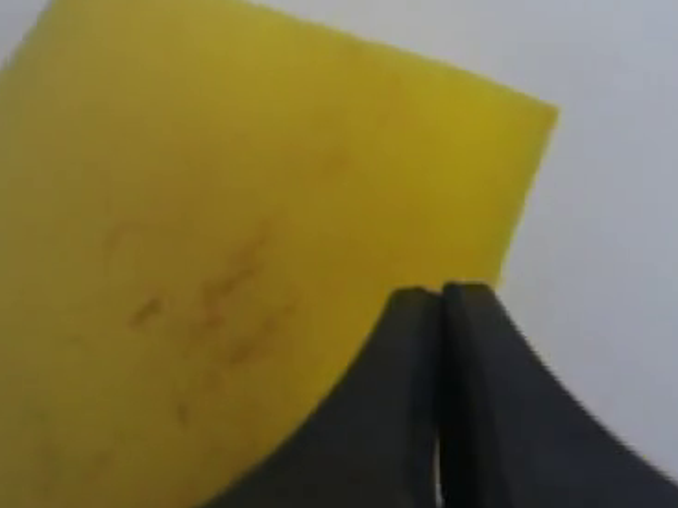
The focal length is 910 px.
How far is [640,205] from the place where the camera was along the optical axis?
219 millimetres

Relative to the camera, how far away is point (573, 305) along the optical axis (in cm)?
21.8

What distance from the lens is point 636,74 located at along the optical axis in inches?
8.56

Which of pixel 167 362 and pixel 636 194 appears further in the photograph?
pixel 636 194

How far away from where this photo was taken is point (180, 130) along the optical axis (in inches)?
6.05

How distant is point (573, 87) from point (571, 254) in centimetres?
4.1

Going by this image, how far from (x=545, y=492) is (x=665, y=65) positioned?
17.1cm

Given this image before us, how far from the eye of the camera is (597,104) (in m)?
0.22

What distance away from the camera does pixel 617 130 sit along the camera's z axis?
217 mm

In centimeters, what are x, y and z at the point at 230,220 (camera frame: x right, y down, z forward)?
(-1.8, -0.6, 15.4)

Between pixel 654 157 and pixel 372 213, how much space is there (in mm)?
96

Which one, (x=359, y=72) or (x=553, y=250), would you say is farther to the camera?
(x=553, y=250)

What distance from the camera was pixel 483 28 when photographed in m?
0.21

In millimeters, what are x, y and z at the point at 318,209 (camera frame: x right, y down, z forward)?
(-3, -8, 156)

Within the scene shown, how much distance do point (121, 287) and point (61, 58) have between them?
40 millimetres

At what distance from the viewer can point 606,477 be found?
0.08m

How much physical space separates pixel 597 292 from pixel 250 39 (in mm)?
111

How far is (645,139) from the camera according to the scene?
218 mm

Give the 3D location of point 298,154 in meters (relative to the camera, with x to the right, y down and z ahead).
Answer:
(-0.007, -0.017, 0.155)

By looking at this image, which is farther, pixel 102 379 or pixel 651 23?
pixel 651 23

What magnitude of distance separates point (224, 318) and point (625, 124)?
4.60 inches
